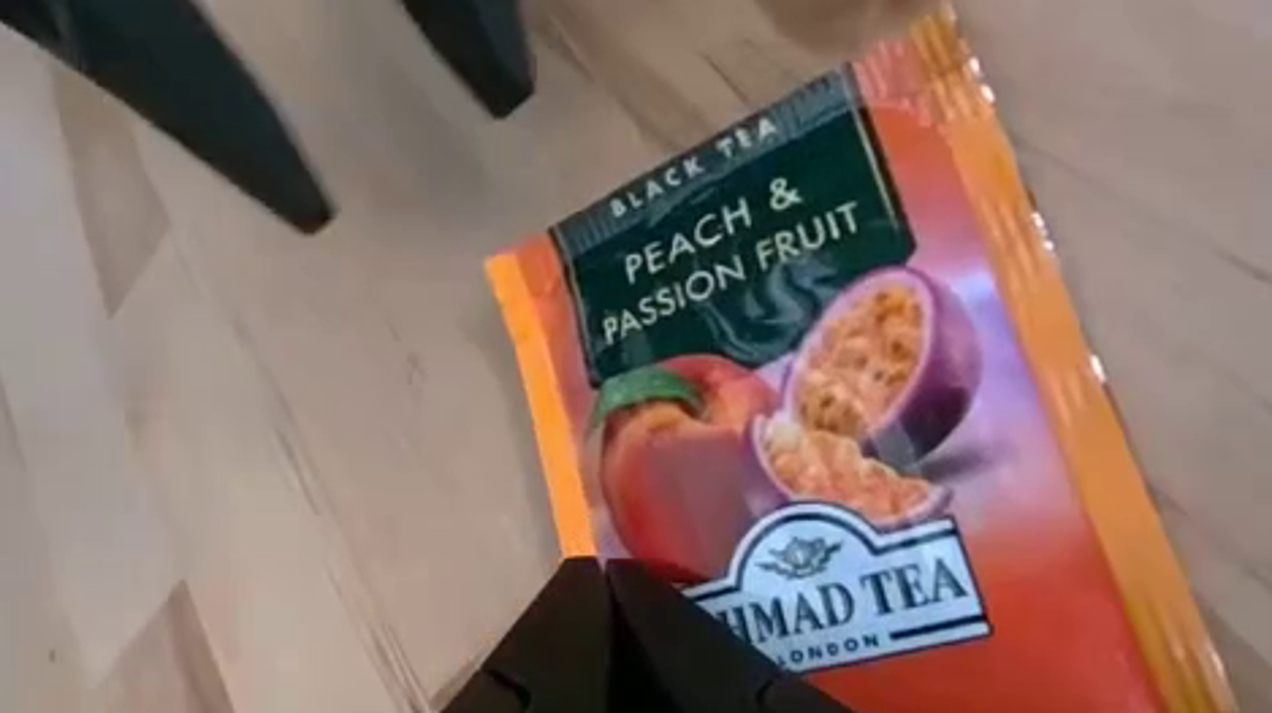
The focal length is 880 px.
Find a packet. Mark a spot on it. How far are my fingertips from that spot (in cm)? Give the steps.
Where the fingertips would meet: at (618, 590), depth ≈ 10.9 cm
Packet: at (825, 424), depth ≈ 8.3 cm
Ahead = object depth − fingertip depth = 8.3 − 10.9 = -2.6 cm
Right of the fingertips ≈ 1.7 cm
Down from the fingertips ≈ -2.0 cm
Distance = √(ahead² + right² + down²) = √((-2.6)² + 1.7² + (-2.0)²) = 3.7 cm
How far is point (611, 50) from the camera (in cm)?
9.8
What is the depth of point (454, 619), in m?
0.10
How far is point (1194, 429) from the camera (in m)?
0.07
